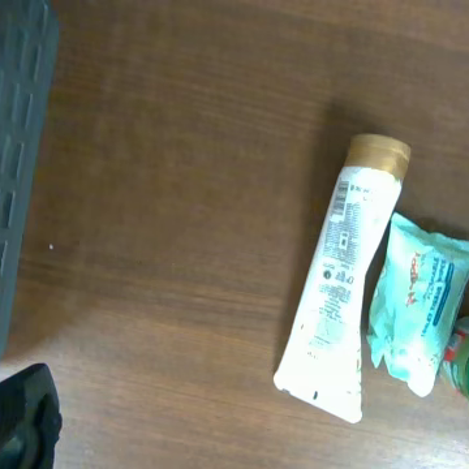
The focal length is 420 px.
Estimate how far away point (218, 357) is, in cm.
35.4
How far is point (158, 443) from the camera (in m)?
0.353
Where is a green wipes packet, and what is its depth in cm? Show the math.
Pixel: (433, 261)
Edges: (389, 372), (438, 234)
Size in pixels = sqrt((438 - 389)^2 + (372 - 234)^2) = 146 px
Physical size: about 11.6 cm
Depth = focal length * physical size / size in pixels = 420 * 11.6 / 146 = 33.4 cm
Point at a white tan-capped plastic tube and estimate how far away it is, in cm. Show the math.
Pixel: (317, 375)
Edges: (316, 405), (366, 135)
Size in pixels = sqrt((366 - 316)^2 + (405 - 135)^2) = 275 px
Physical size: about 21.1 cm
Depth = focal length * physical size / size in pixels = 420 * 21.1 / 275 = 32.2 cm
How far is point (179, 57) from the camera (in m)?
0.356
